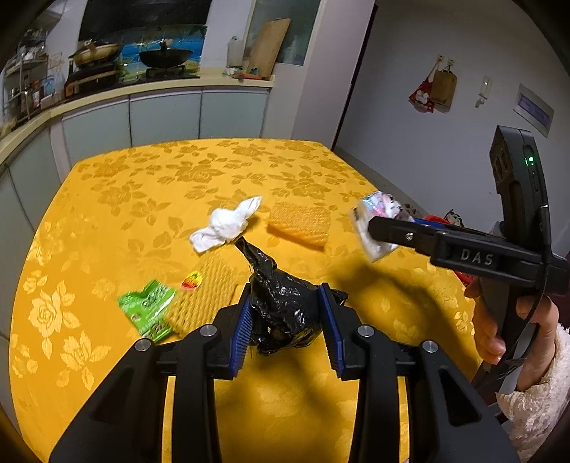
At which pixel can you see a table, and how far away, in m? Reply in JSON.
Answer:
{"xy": [107, 199], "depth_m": 0.255}

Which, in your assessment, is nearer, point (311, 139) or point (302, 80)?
point (302, 80)

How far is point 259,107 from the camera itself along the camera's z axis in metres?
1.083

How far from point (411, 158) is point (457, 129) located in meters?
0.600

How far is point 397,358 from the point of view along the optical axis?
6.1cm

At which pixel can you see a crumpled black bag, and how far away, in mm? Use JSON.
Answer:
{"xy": [281, 306], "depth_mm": 98}

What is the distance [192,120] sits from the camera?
928mm

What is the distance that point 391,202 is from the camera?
17.2 centimetres

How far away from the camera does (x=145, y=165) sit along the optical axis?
34.0 centimetres

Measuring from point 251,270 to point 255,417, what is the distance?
14.7cm

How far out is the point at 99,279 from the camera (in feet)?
0.558

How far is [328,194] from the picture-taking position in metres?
0.381

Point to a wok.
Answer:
(166, 57)

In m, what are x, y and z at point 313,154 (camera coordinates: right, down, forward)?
(0.071, -0.205, 0.516)

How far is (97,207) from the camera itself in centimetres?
23.9

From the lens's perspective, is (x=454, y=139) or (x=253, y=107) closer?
(x=253, y=107)

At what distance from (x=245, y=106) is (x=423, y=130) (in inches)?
64.09

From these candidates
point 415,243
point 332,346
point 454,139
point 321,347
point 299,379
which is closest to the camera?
point 332,346

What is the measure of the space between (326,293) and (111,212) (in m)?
0.306

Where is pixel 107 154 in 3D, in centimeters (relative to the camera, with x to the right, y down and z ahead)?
(-40.2, -18.7, 34.9)
